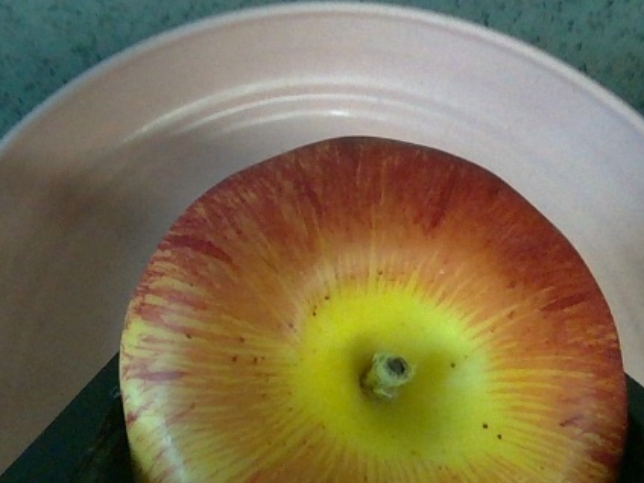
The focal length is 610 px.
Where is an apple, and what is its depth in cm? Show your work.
Location: (374, 381)
Edge pixels: (120, 356), (620, 356)
Span in pixels = 620 - 120 = 500 px
Actual span: about 6.1 cm
Distance from the camera = focal length * actual span / span in pixels = 610 * 6.1 / 500 = 7.4 cm
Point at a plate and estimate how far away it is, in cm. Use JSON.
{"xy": [6, 316], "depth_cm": 14.2}
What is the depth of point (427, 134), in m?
0.168
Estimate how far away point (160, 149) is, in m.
0.162
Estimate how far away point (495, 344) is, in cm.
7.3
